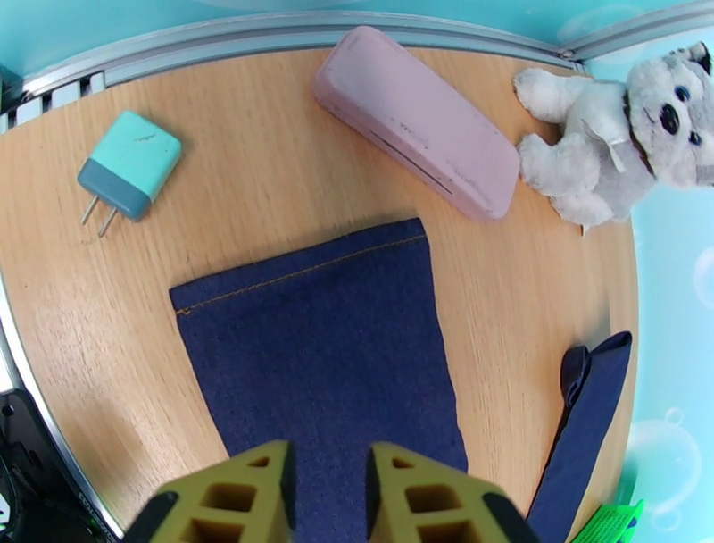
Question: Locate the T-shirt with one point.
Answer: No T-shirt in view, so I can't say.

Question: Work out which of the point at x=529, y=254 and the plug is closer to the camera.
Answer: the plug

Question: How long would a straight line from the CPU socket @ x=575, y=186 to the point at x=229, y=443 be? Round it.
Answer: I don't see a CPU socket.

